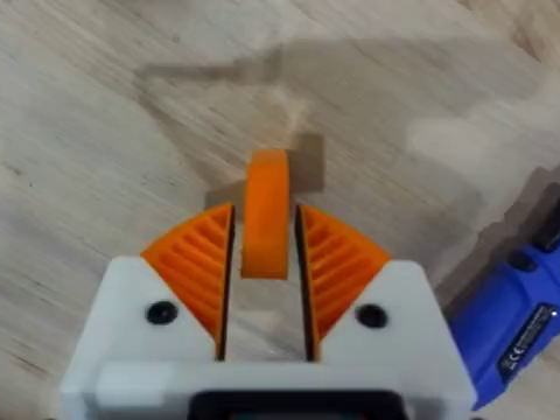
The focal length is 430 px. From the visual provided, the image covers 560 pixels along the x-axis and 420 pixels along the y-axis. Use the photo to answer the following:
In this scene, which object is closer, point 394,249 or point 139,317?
point 139,317

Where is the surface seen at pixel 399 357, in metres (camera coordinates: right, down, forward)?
(0.035, 0.044, 0.129)

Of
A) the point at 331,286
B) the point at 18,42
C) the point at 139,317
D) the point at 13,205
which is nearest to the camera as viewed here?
the point at 139,317

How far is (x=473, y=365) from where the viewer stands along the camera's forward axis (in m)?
0.24

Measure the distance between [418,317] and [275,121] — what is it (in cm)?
14.2

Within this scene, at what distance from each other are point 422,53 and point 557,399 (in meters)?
0.25

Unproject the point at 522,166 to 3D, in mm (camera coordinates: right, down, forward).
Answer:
(140, -26, 255)

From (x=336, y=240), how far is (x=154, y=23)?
158mm

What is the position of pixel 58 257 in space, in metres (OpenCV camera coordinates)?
(-0.142, 0.030, 0.268)

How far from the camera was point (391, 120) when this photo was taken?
0.811 feet

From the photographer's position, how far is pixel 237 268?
272mm

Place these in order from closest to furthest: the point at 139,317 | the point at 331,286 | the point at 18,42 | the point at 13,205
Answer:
1. the point at 139,317
2. the point at 331,286
3. the point at 18,42
4. the point at 13,205

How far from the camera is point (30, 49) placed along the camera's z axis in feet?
0.77

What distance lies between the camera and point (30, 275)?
271 millimetres

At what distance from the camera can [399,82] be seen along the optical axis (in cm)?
24.2

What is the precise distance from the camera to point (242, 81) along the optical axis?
0.24 meters

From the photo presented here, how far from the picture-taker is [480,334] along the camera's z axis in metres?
0.24

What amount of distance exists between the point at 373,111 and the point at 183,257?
0.466 feet

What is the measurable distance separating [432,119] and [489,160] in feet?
0.14

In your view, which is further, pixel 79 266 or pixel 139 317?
pixel 79 266

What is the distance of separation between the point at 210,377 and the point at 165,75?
0.593 feet

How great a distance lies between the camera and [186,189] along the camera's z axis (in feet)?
0.84

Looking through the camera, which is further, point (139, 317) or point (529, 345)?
point (529, 345)
